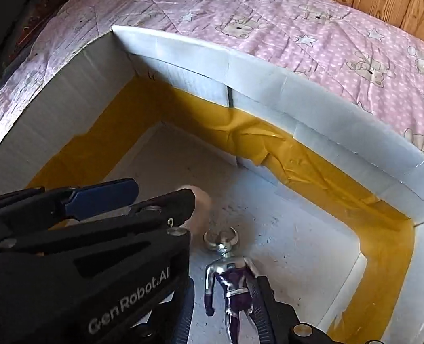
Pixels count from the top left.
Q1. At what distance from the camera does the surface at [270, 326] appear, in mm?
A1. 72 mm

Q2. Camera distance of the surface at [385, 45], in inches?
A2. 10.5 in

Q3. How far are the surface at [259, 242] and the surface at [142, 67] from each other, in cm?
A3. 15.7 cm

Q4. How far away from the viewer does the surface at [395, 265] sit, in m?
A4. 0.100 m

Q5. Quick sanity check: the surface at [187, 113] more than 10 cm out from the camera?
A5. Yes

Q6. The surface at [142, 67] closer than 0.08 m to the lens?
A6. No

